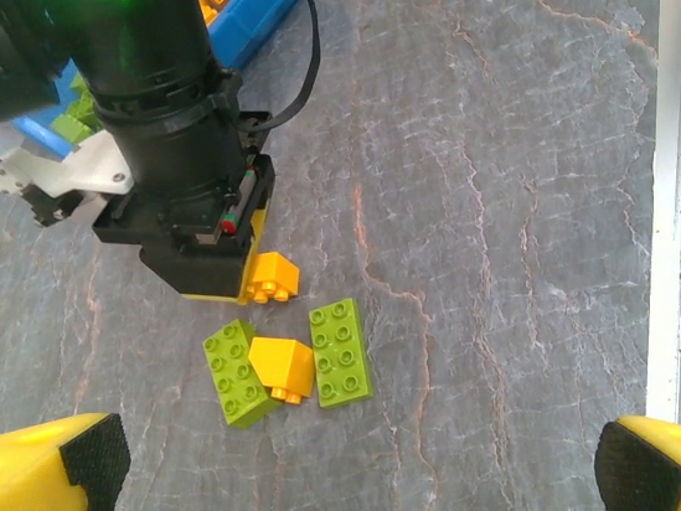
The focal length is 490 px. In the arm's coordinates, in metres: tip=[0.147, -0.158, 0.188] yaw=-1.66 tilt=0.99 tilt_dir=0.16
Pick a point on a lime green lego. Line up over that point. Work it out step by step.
Lime green lego: pixel (335, 329)
Going straight down, the gripper lands at: (499, 483)
Error right in the picture ≈ -0.088 m
Error up in the picture ≈ 0.092 m
Picture right, in the arm's axes = (cos(yaw), sin(yaw)) = (cos(-1.66), sin(-1.66)) = (-0.089, -0.996)
Picture up, in the arm's axes = (-sin(yaw), cos(yaw)) = (0.996, -0.089)
Move = error right × picture right + error up × picture up = -0.088 × (-0.089, -0.996) + 0.092 × (0.996, -0.089) = (0.099, 0.079) m
Target = tip + move = (0.147, -0.158) + (0.099, 0.079) = (0.246, -0.079) m
Length of the move = √(0.099² + 0.079²) = 0.127 m
Lined up before moving (within 0.02 m)? 0.127 ≥ 0.02, so no
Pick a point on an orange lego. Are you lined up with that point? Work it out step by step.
Orange lego: pixel (283, 366)
Going straight down, the gripper lands at: (499, 483)
Error right in the picture ≈ -0.111 m
Error up in the picture ≈ 0.064 m
Picture right, in the arm's axes = (cos(yaw), sin(yaw)) = (cos(-1.66), sin(-1.66)) = (-0.089, -0.996)
Picture up, in the arm's axes = (-sin(yaw), cos(yaw)) = (0.996, -0.089)
Move = error right × picture right + error up × picture up = -0.111 × (-0.089, -0.996) + 0.064 × (0.996, -0.089) = (0.074, 0.105) m
Target = tip + move = (0.147, -0.158) + (0.074, 0.105) = (0.221, -0.053) m
Length of the move = √(0.074² + 0.105²) = 0.128 m
Lined up (within 0.02 m)? 0.128 ≥ 0.02, so no
